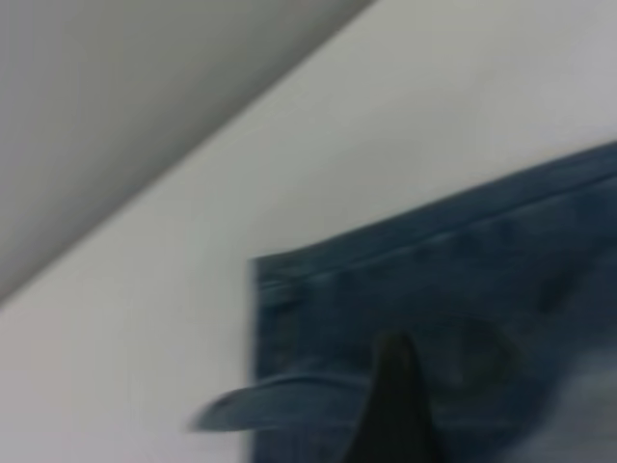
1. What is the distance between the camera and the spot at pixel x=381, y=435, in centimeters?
Estimated at 8.7 cm.
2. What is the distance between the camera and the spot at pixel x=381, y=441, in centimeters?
Estimated at 8.6 cm.
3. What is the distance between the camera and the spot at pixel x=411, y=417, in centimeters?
Estimated at 9.2 cm.
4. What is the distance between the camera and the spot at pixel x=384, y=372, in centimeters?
Estimated at 10.6 cm.
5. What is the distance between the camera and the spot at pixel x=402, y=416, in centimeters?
Estimated at 9.2 cm.
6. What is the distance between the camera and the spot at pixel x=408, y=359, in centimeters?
Estimated at 11.2 cm.
